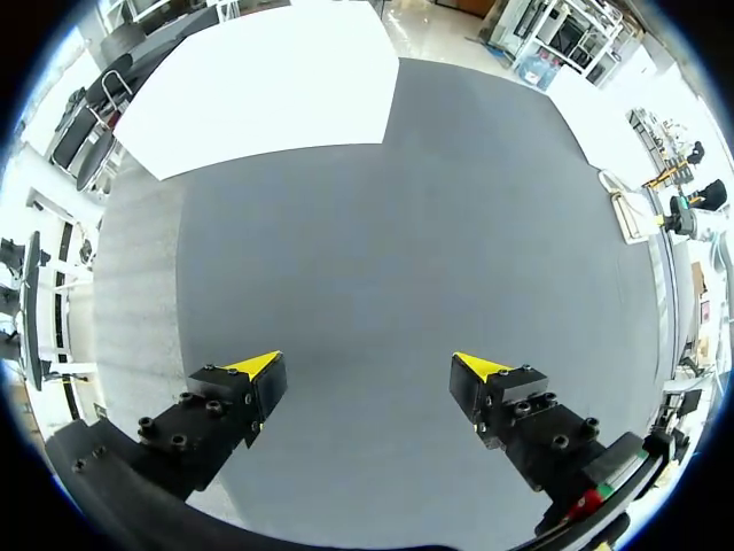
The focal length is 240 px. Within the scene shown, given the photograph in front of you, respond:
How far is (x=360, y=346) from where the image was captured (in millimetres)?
260

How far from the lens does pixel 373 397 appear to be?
0.814 feet

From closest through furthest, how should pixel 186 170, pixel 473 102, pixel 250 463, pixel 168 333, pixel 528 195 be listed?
pixel 250 463
pixel 168 333
pixel 186 170
pixel 528 195
pixel 473 102

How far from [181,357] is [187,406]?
266mm

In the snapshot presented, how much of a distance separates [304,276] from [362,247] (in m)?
0.076

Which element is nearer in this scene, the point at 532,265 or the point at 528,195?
the point at 532,265

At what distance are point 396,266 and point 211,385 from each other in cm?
23.9

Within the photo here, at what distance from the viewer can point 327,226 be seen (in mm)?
286

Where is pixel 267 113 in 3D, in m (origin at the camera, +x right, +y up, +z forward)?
(-0.117, 0.190, 0.225)

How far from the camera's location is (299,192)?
0.293m

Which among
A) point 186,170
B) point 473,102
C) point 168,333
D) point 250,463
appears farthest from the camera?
point 473,102

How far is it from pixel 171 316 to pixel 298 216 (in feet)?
0.732

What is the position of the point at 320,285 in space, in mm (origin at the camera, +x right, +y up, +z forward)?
(-52, -14, 271)

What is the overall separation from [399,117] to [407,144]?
0.062 m

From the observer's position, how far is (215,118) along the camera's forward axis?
0.207 meters

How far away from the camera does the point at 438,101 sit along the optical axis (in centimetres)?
35.8

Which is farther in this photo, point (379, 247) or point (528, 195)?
point (528, 195)

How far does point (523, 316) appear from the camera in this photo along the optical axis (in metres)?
0.282

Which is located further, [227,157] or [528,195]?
[528,195]

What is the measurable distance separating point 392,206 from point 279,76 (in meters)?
0.209

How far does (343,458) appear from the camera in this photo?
8.97 inches

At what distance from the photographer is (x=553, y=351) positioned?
0.274 meters

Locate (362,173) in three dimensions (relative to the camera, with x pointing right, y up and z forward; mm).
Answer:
(-5, 132, 305)
